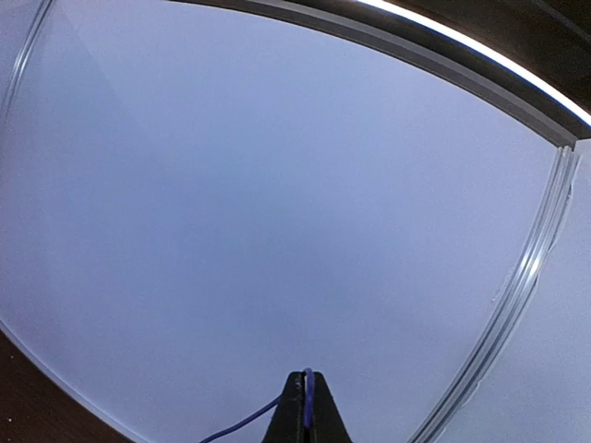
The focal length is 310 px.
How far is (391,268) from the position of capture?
0.469 m

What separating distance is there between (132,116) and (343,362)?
574 millimetres

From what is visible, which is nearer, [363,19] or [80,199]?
[80,199]

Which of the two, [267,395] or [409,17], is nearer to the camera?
[267,395]

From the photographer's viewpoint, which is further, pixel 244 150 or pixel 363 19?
pixel 363 19

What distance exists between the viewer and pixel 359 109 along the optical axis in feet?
1.463

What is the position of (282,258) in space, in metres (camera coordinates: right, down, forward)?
(-0.028, 0.062, 0.489)

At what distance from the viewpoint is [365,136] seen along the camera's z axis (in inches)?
17.71

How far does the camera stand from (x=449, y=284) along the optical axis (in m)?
0.460

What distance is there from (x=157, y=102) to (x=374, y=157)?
15.00 inches

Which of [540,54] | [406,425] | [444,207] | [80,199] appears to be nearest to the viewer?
[444,207]

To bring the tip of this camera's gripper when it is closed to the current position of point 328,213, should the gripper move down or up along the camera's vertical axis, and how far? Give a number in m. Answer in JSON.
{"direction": "up", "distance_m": 0.063}

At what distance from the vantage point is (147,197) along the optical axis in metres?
0.509

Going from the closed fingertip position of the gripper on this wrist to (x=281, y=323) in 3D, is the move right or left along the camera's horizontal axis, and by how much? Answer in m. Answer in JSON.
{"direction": "left", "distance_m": 0.033}

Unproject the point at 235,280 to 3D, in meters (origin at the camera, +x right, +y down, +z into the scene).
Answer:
(-0.107, 0.100, 0.503)

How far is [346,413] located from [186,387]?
0.317m

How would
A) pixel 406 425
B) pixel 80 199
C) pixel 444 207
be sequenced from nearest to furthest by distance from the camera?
1. pixel 444 207
2. pixel 406 425
3. pixel 80 199

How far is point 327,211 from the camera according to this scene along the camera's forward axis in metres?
0.472

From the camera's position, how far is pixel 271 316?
50.0 cm

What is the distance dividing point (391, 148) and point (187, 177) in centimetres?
32.9

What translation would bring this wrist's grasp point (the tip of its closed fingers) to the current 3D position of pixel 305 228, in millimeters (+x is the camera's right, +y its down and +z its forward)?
(6, -41, 388)

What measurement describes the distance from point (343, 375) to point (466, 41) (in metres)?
2.519

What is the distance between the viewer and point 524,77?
6.195ft

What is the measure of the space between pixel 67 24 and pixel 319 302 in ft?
2.724

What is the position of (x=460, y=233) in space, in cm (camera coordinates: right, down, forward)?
(25.2, 2.1, 44.9)

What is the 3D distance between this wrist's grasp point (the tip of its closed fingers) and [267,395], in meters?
0.507

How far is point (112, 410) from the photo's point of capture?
57.3 centimetres
